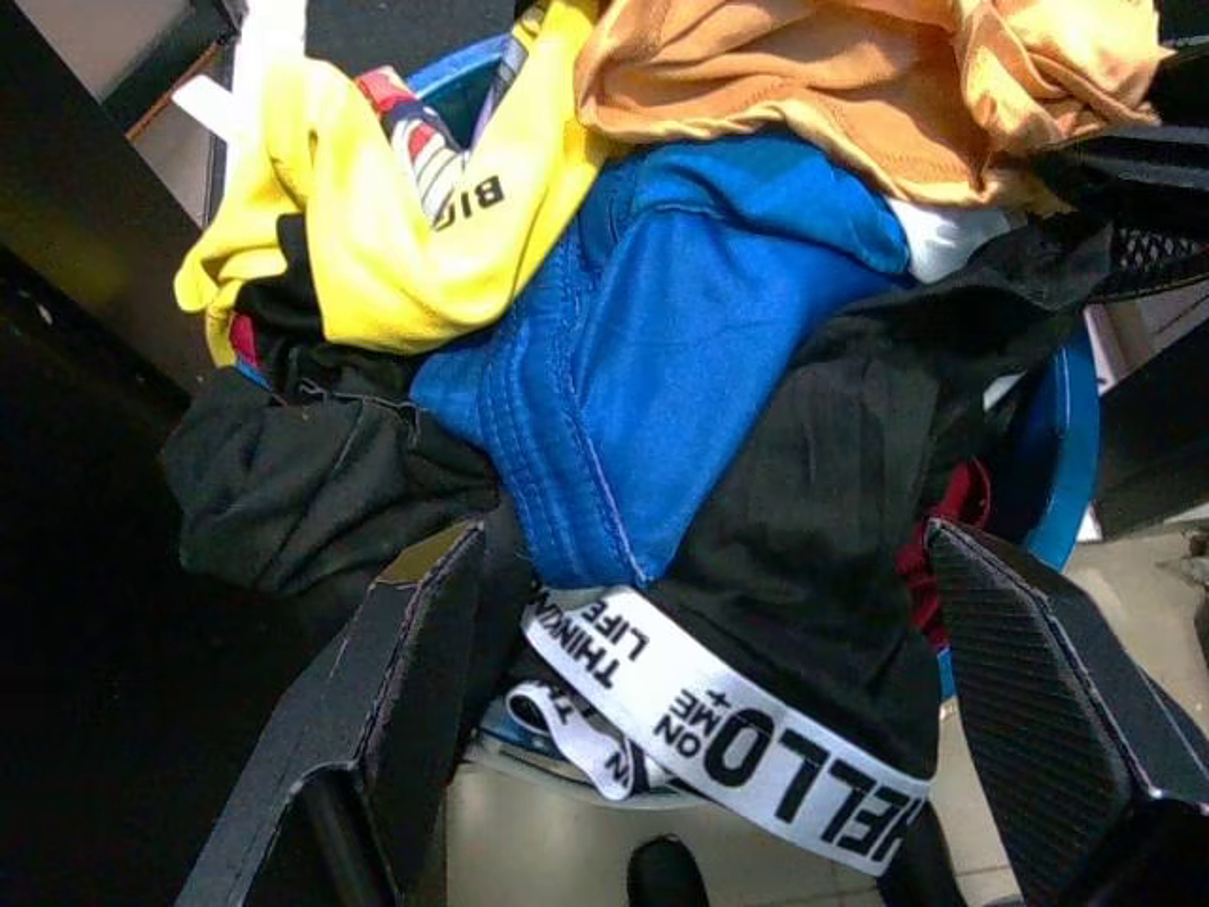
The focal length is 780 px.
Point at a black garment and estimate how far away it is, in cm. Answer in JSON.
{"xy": [305, 496], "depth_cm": 20.6}
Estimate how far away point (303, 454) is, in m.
0.208
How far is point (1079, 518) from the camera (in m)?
0.260
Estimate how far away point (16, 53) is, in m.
0.268
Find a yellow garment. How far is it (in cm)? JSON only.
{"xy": [917, 93], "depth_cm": 24.5}
